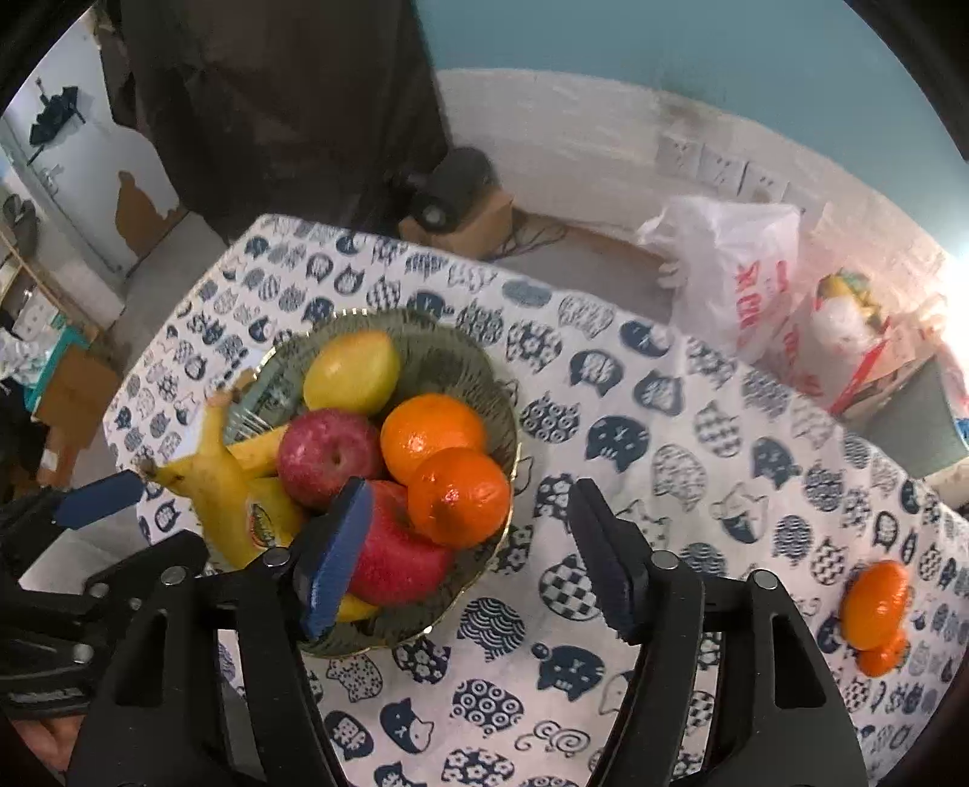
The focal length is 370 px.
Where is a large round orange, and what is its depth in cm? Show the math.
Pixel: (425, 424)
Edges: (382, 453), (475, 411)
Apparent span = sqrt((475 - 382)^2 + (453 - 411)^2) = 102 px
Real span ≈ 6.1 cm
Depth = focal length * real span / apparent span = 370 * 6.1 / 102 = 22.1 cm
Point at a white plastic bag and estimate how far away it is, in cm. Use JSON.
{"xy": [731, 255], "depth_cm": 46.0}
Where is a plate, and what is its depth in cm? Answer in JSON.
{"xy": [439, 356], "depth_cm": 27.3}
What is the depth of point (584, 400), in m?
0.247
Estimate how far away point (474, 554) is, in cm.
17.7
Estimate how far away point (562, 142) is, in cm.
64.3
